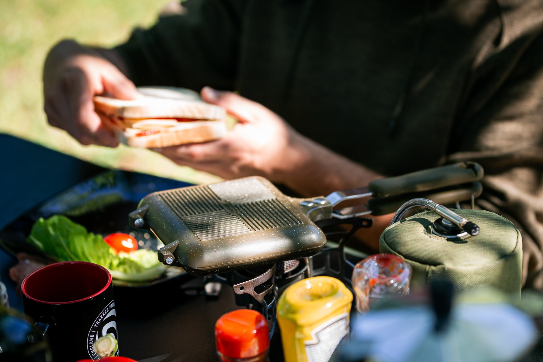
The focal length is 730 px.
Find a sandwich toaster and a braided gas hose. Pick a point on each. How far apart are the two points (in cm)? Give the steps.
Sandwich toaster: at (275, 216), depth: about 55.8 cm
Braided gas hose: at (439, 211), depth: about 51.1 cm
Gap across the image: about 11.4 cm
Depth gap = 55.8 - 51.1 = 4.7 cm
Total distance = sqrt(gap across the image^2 + depth gap^2) = sqrt(11.4^2 + 4.7^2) = 12.3 cm
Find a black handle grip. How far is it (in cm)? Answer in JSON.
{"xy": [426, 180], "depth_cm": 63.1}
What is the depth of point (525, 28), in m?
0.844
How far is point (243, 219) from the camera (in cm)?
55.1
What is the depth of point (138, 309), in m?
0.611
